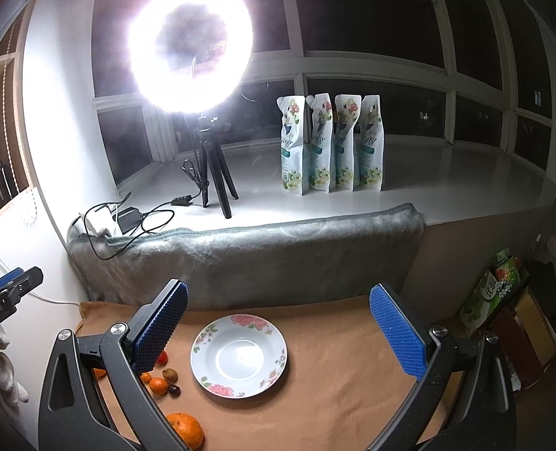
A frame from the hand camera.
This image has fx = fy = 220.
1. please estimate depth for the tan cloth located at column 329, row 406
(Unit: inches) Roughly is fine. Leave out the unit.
10
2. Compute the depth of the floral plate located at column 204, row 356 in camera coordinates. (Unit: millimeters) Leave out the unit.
350
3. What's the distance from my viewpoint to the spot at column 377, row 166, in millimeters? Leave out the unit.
461
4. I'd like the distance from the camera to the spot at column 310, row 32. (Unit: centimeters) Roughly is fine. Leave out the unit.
72
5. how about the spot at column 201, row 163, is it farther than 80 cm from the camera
Nope.
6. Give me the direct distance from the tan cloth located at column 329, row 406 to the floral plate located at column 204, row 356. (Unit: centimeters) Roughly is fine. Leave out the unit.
24
